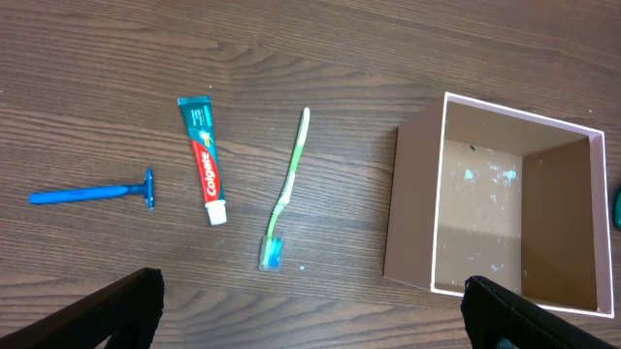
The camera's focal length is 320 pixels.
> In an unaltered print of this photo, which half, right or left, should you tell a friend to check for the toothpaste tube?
left
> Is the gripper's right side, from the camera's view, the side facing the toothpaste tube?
no
